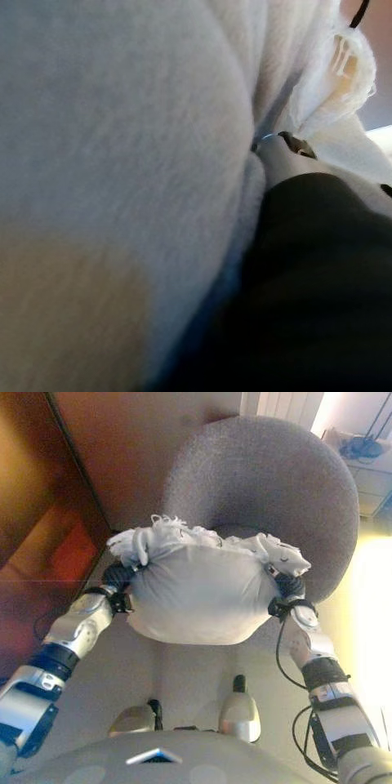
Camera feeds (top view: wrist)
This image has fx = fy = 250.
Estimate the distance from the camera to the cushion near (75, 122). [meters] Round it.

0.05

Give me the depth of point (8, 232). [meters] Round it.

0.05

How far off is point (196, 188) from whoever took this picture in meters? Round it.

0.06

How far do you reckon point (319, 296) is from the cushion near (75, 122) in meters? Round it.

0.06

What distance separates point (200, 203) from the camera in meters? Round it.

0.06

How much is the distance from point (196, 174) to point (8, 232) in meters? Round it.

0.04

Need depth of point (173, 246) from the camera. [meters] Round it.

0.06

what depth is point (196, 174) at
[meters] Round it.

0.06

